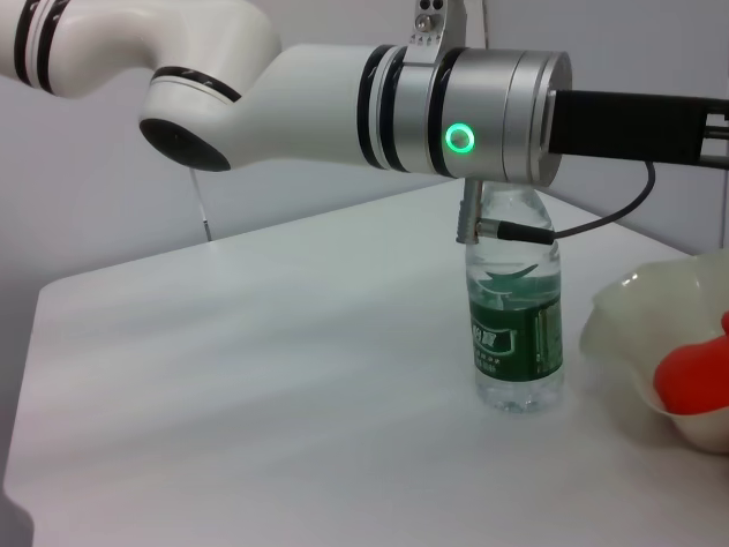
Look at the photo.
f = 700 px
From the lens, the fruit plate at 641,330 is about 49.2 centimetres away.
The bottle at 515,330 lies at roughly 44.0 centimetres from the camera.
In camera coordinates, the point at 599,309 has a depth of 48.2 centimetres.
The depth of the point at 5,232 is 78.9 centimetres.
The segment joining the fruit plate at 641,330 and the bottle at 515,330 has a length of 11.3 centimetres.
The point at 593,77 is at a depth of 72.8 centimetres.
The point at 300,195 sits 89.8 centimetres from the camera.
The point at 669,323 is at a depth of 50.2 centimetres.
